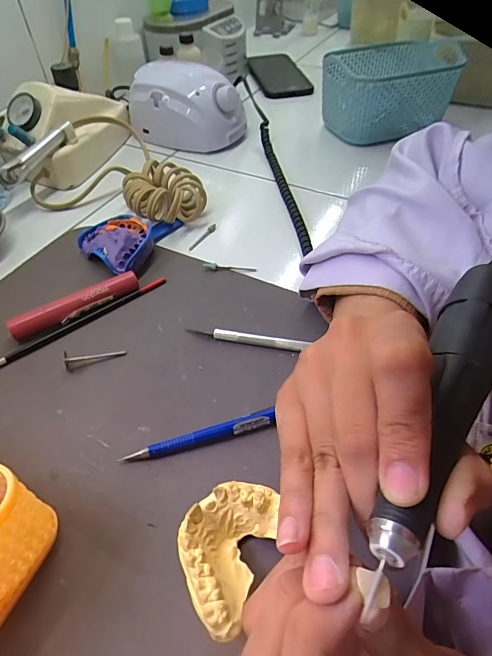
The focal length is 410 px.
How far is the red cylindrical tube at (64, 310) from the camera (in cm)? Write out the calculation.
Endpoints: (10, 332), (136, 277)
True size ~ 11.5 cm
Size in the image = sqrt((136 - 10)**2 + (332 - 277)**2) = 137 px
Depth = focal length * true size / size in the image = 410 * 11.5 / 137 = 34.4 cm
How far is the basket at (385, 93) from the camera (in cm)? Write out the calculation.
Endpoints: (321, 94), (460, 76)
True size ~ 18.8 cm
Size in the image = sqrt((460 - 321)**2 + (94 - 76)**2) = 140 px
Depth = focal length * true size / size in the image = 410 * 18.8 / 140 = 55.1 cm
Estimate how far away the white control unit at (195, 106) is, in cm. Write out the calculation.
Endpoints: (128, 106), (244, 107)
True size ~ 15.4 cm
Size in the image = sqrt((244 - 128)**2 + (107 - 106)**2) = 116 px
Depth = focal length * true size / size in the image = 410 * 15.4 / 116 = 54.4 cm
